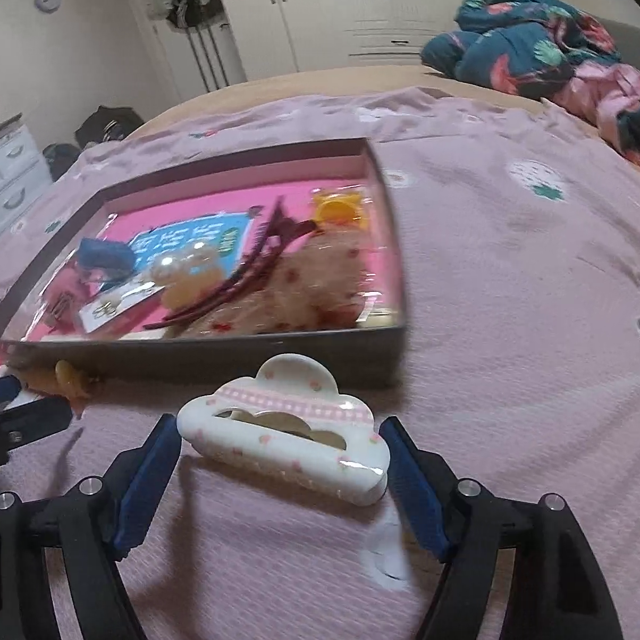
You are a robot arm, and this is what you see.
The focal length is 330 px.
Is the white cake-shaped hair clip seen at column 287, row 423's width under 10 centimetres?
yes
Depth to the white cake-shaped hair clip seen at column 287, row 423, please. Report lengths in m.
0.11
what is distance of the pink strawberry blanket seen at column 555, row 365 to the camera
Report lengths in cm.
11
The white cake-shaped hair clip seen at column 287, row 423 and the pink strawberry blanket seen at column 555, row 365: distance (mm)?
130
